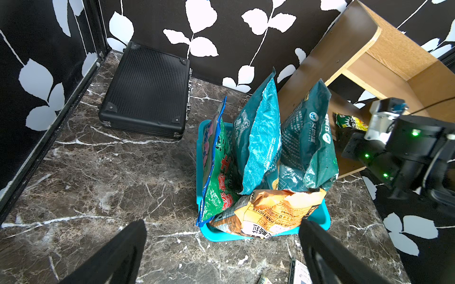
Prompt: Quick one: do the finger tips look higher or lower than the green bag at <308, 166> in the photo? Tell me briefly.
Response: The finger tips are lower in the photo.

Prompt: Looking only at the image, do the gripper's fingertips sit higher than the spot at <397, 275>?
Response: Yes.

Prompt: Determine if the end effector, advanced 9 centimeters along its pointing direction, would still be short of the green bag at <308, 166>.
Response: Yes.

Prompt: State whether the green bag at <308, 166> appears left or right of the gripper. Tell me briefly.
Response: The green bag at <308, 166> lies to the gripper's right.

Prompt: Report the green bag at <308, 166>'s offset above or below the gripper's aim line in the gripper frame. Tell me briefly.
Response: It's 6.7 centimeters down in the gripper's frame.

